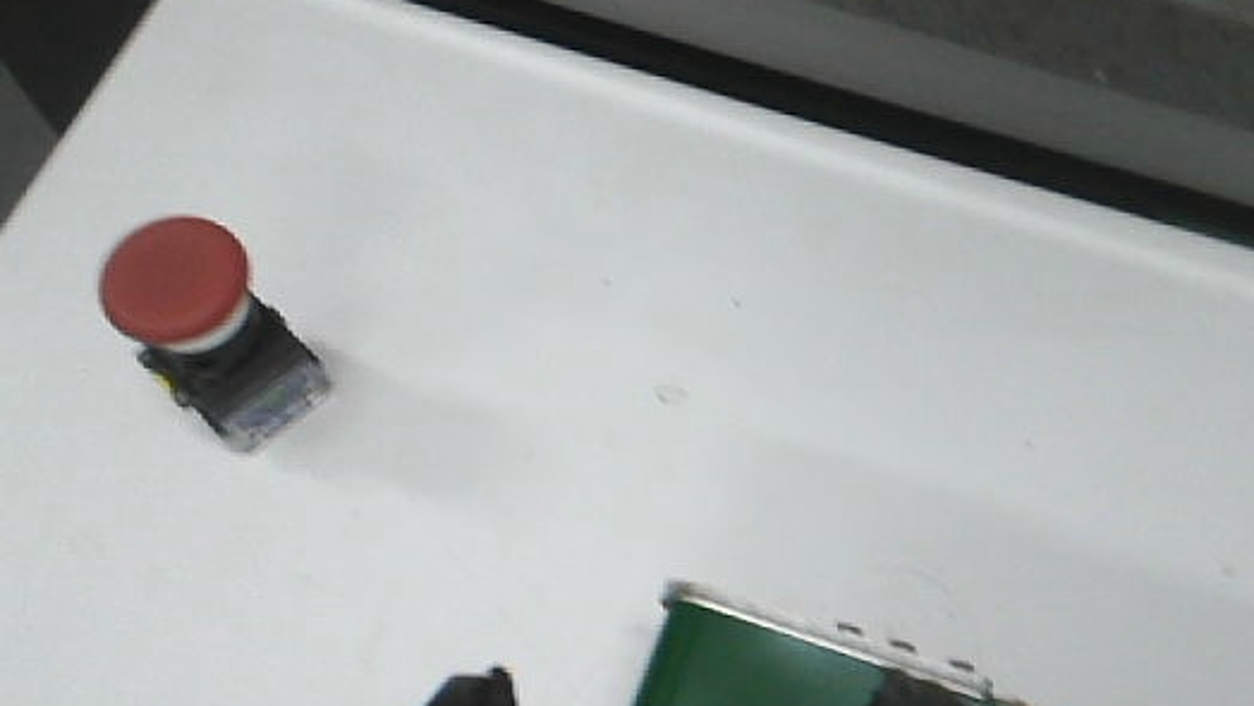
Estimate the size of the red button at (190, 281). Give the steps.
Actual size ≈ 3.7 cm
Edge pixels: (101, 281), (247, 281)
Apparent size = 247 - 101 = 146 px
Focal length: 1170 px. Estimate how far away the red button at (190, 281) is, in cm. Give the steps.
Distance = focal length * actual size / apparent size = 1170 * 3.7 / 146 = 29.7 cm
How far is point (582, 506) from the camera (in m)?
0.365
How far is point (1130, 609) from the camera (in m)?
0.356
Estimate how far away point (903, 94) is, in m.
0.400
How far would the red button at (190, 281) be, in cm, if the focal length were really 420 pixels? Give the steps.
Distance = focal length * actual size / apparent size = 420 * 3.7 / 146 = 10.6 cm
